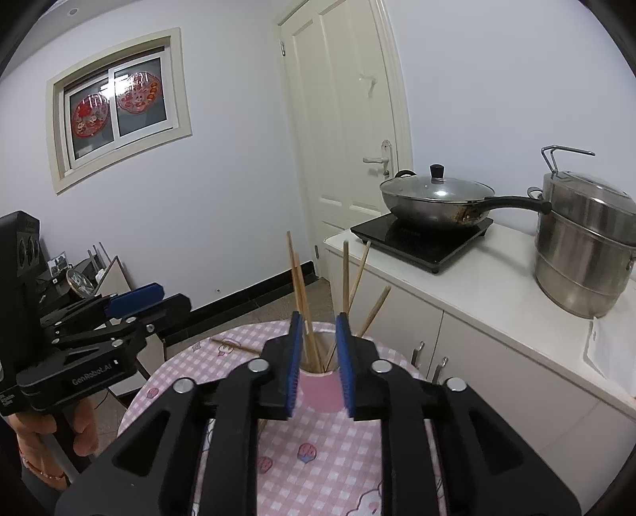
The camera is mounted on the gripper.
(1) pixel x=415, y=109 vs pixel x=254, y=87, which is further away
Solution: Pixel x=254, y=87
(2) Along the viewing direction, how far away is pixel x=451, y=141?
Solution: 692 millimeters
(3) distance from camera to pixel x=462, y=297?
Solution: 397 millimeters
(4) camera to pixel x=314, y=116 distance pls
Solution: 1290 millimeters
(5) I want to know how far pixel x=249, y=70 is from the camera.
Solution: 1257 millimeters
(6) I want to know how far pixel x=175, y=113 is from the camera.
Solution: 1196 millimeters
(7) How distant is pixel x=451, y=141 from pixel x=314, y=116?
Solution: 884 millimeters
